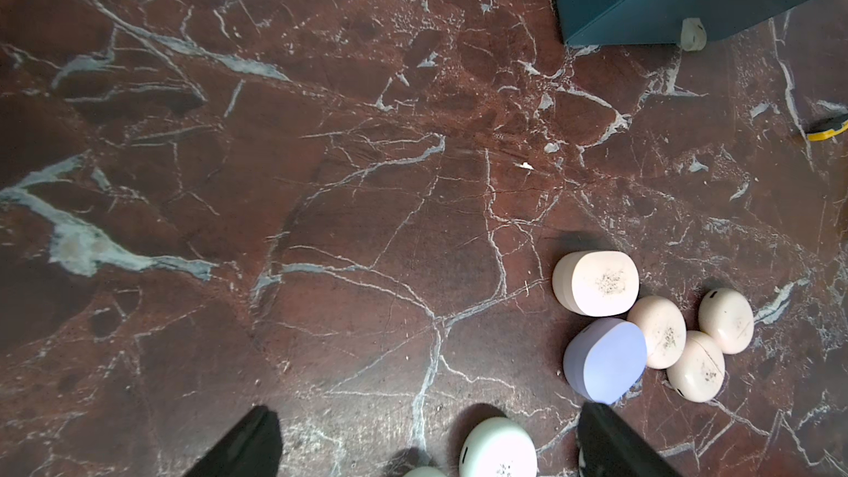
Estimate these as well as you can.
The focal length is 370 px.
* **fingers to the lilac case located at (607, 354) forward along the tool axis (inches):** 4.5
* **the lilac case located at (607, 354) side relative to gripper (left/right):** right
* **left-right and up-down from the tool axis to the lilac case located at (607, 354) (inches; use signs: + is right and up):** (4.6, -4.0)
